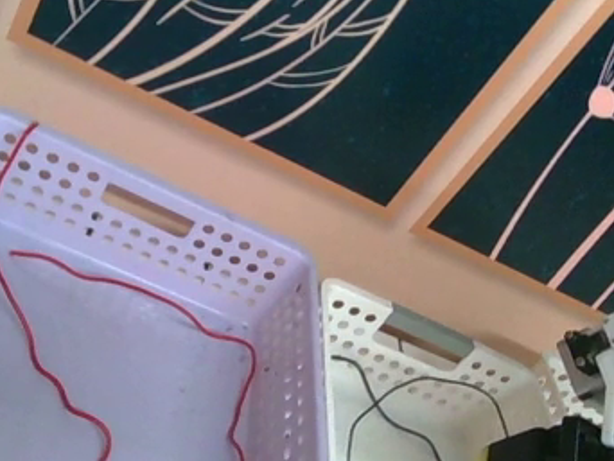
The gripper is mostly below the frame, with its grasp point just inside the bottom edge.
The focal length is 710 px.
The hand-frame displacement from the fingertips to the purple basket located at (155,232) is 10.4 cm to the left, 18.0 cm down and 37.9 cm forward.
